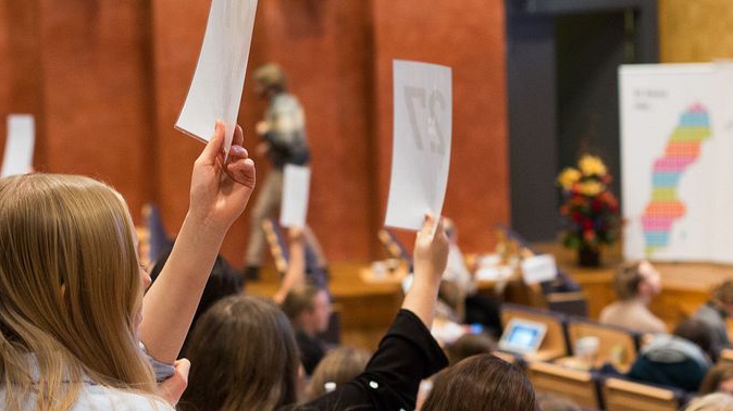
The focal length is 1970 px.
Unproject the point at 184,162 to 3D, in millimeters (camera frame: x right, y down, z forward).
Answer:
(-1530, -361, 16568)

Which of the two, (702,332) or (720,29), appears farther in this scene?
(720,29)

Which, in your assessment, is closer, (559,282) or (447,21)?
(559,282)

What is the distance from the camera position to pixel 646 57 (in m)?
19.7

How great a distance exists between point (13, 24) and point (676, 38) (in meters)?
7.14

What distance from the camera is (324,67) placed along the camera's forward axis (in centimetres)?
1705

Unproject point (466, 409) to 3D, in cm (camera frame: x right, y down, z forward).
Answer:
(15, 30, 291)

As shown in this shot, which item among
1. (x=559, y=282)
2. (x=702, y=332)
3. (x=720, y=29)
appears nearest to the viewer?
(x=702, y=332)

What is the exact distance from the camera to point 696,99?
1650cm

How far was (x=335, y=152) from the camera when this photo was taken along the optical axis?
17237mm

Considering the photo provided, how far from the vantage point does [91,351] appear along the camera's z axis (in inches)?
85.8

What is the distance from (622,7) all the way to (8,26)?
6.10 metres

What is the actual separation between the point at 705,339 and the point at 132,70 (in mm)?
7874

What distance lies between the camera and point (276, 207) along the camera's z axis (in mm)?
16122

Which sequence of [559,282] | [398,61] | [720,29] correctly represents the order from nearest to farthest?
1. [398,61]
2. [559,282]
3. [720,29]

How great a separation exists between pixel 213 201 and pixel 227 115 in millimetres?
128

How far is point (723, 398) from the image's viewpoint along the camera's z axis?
471 centimetres

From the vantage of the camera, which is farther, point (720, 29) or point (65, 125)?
point (720, 29)

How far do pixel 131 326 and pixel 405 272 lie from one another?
12823 mm

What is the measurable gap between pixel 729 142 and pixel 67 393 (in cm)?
1424

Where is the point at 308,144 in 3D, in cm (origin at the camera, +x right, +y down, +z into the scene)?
(-50, -53, 1694)

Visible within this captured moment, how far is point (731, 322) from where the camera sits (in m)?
14.9

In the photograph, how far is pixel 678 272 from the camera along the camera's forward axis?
16778mm
